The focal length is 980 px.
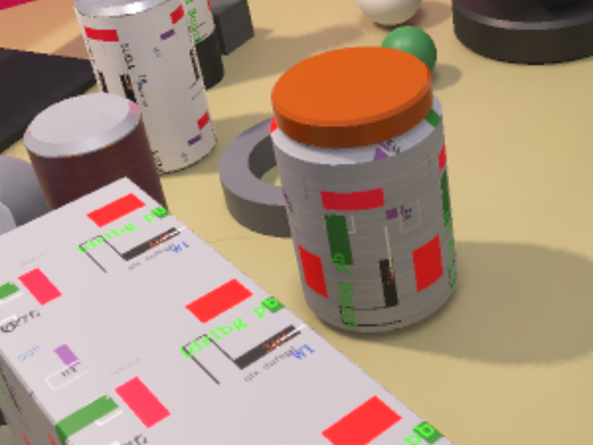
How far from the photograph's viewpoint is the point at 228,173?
2.008 feet

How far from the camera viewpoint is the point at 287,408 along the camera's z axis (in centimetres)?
24.1

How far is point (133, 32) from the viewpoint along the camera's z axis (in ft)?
1.985

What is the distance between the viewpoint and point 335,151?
44.4 cm

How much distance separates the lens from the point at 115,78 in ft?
2.054

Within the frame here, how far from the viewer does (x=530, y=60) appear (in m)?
0.706
